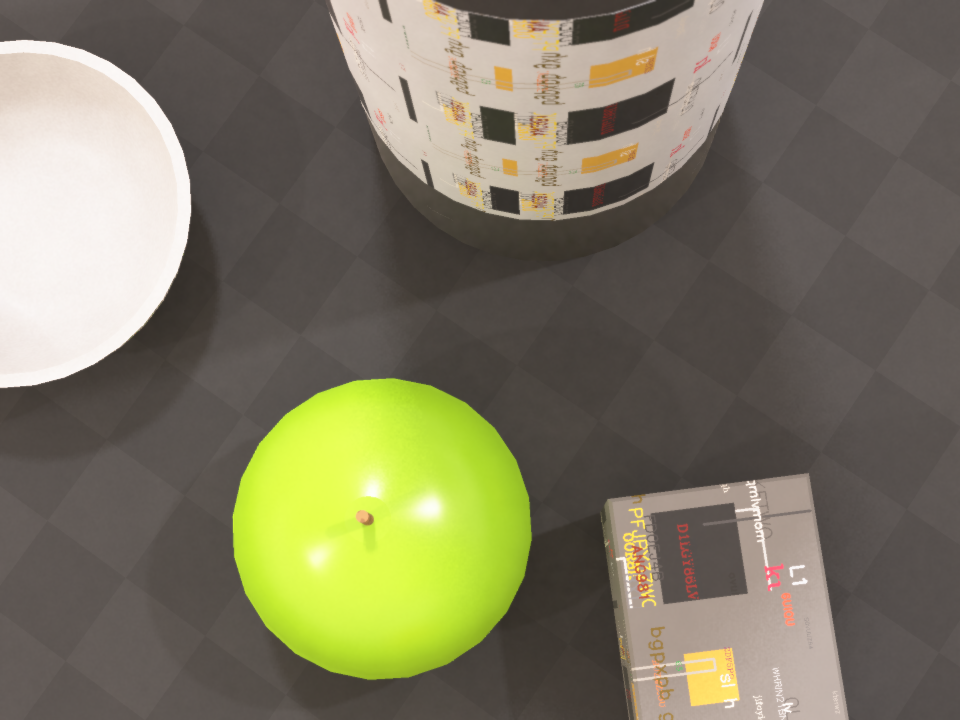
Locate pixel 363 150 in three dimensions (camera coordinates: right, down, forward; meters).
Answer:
(-0.029, -0.052, 0.383)

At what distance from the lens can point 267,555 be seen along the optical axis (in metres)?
0.314

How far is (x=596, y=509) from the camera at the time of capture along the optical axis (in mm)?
366

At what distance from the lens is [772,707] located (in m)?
0.314

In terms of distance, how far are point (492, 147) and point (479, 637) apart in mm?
106

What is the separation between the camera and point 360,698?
14.21 inches

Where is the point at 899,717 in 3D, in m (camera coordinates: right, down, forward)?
(0.097, 0.083, 0.355)

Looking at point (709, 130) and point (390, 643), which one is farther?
point (709, 130)

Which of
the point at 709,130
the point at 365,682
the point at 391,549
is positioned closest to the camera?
the point at 391,549

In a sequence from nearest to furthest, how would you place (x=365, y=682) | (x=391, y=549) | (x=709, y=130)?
1. (x=391, y=549)
2. (x=709, y=130)
3. (x=365, y=682)

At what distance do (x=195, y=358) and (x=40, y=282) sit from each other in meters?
0.042

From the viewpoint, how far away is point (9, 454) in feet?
1.227

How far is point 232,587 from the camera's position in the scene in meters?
0.366

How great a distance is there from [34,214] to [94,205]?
1.5 centimetres

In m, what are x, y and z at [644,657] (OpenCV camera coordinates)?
(0.034, 0.061, 0.317)

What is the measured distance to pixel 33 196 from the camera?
0.380 meters

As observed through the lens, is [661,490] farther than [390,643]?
Yes

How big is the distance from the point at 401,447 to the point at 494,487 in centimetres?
2.2

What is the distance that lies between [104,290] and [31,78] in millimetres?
53

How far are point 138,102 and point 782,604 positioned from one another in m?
0.184

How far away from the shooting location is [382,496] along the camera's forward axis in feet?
1.012

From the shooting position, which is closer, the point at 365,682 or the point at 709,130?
the point at 709,130

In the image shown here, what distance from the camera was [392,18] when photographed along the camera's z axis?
9.51 inches
